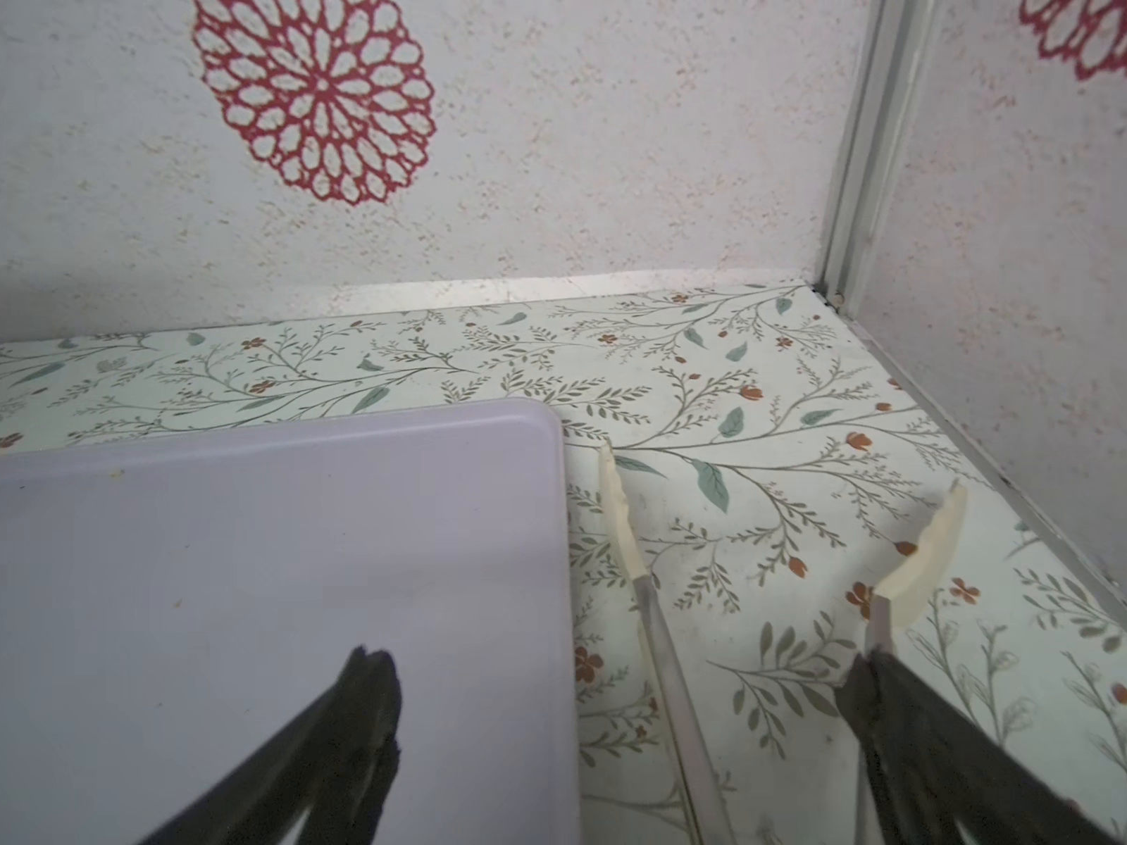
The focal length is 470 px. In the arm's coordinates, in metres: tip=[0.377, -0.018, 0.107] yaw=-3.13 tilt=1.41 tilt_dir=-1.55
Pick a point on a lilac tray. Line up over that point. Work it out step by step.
Lilac tray: pixel (180, 573)
Where the gripper would land: (642, 839)
Gap right in the picture ≈ -0.220 m
Gap up in the picture ≈ 0.096 m
Picture right, in the arm's axes = (cos(yaw), sin(yaw)) = (cos(-3.13), sin(-3.13)) = (-1.000, -0.012)
Picture up, in the arm's axes = (-sin(yaw), cos(yaw)) = (0.012, -1.000)
Move = gap right · picture right + gap up · picture up = -0.220 · (-1.000, -0.012) + 0.096 · (0.012, -1.000) = (0.221, -0.093) m
New position = tip + move = (0.377, -0.018) + (0.221, -0.093) = (0.598, -0.111) m
Distance to move = √(0.221² + (-0.093)²) = 0.240 m
Already lined up (within 0.02 m)? 0.240 ≥ 0.02, so no
